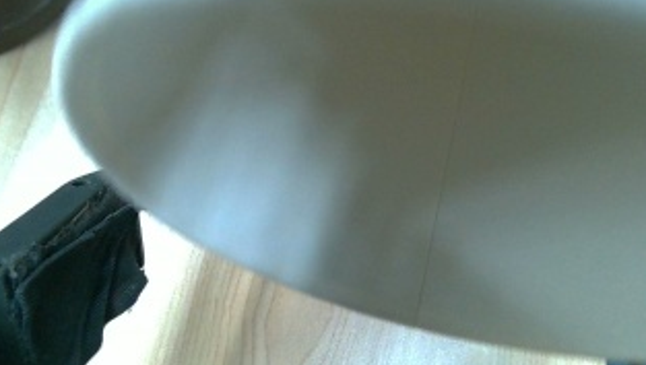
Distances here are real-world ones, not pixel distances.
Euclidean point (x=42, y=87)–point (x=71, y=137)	2.2 centimetres
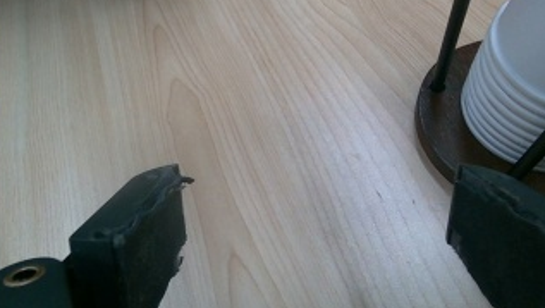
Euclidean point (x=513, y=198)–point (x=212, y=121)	18.0 centimetres
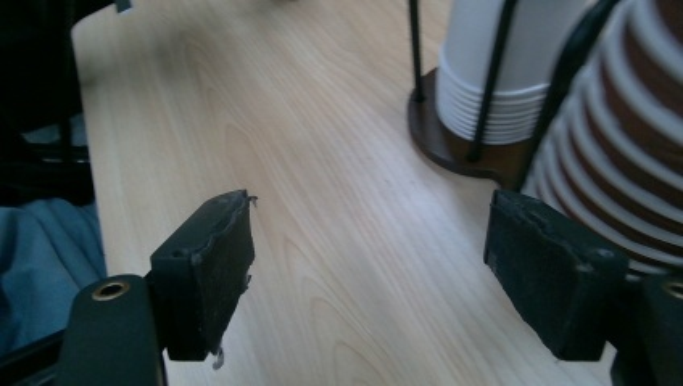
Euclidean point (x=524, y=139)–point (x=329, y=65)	17.9 centimetres
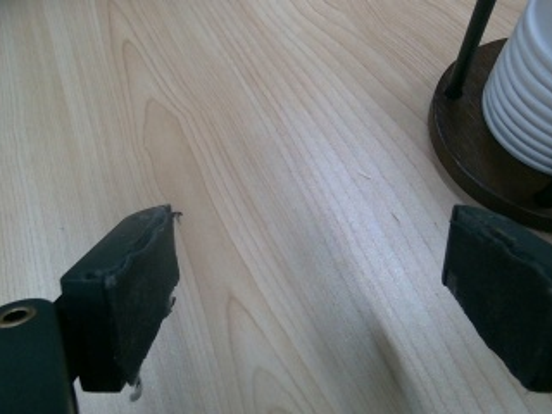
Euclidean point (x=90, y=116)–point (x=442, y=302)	20.8 centimetres
